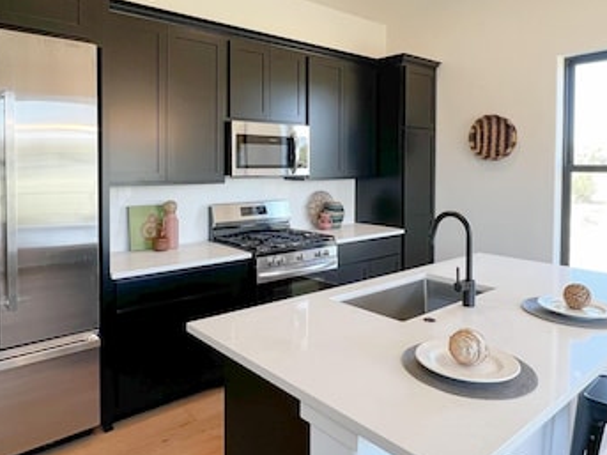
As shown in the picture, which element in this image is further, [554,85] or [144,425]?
[554,85]

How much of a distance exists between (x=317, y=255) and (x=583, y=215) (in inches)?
83.9

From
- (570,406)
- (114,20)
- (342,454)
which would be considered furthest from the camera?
(114,20)

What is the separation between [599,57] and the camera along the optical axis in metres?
3.40

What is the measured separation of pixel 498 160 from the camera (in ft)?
12.9

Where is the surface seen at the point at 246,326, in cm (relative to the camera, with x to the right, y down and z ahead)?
(-19, 32, 162)

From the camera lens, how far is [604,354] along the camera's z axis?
4.60 feet

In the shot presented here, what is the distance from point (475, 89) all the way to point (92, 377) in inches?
142

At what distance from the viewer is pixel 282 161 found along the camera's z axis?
11.6 ft

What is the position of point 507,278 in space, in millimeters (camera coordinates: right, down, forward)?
(975, 230, 2280)

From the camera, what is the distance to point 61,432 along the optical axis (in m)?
2.46

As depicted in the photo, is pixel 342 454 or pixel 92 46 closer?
pixel 342 454

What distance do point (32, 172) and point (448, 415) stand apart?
205 centimetres

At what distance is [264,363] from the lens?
1.34 metres

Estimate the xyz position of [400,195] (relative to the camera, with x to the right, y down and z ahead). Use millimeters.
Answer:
(853, -306, 4094)

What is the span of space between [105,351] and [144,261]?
0.53 metres

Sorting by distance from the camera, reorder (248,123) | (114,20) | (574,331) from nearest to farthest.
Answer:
1. (574,331)
2. (114,20)
3. (248,123)

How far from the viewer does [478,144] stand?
3992 millimetres

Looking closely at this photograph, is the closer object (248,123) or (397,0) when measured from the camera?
(248,123)

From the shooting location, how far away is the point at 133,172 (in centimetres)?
278

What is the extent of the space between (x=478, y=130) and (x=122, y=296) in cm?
312

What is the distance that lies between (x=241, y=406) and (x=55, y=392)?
49.6 inches

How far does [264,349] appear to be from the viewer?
4.68 ft
